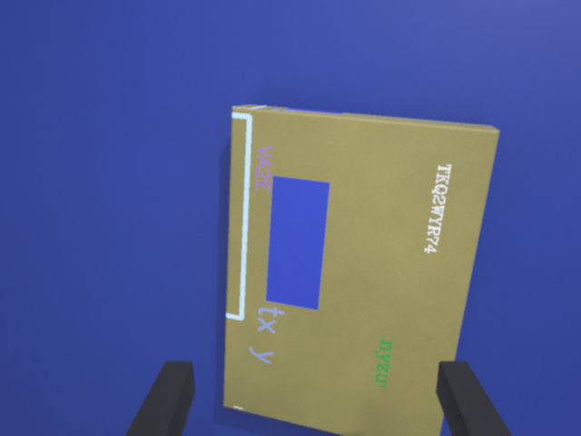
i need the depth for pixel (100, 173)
Approx. 229mm
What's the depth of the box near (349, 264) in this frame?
Approx. 185mm
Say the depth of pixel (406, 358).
Approx. 190mm
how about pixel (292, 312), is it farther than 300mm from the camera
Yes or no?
No
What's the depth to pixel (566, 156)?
Approx. 175mm
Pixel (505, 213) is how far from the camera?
Approx. 186mm
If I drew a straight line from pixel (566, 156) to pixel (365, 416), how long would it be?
Approx. 133mm
